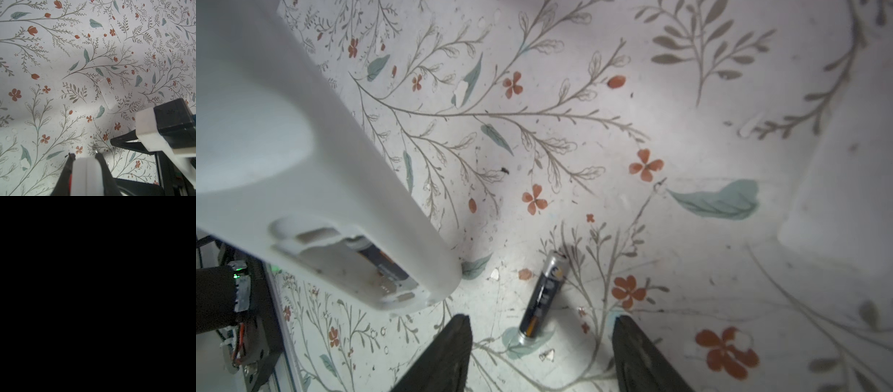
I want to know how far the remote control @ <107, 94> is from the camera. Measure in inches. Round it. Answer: Its depth is about 9 inches.
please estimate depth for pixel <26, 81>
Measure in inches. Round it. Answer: Depth: 6 inches.
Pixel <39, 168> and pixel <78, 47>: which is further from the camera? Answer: Pixel <78, 47> is farther.
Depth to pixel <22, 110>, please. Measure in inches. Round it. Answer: Pixel <22, 110> sits about 6 inches away.
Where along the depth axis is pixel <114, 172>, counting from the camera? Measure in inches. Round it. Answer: It's 9 inches away.
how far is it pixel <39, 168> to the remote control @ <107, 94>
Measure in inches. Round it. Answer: It's about 7 inches.
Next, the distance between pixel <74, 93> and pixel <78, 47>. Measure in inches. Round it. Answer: Somewhere around 3 inches.
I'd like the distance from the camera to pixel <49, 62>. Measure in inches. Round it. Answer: Its depth is about 7 inches.
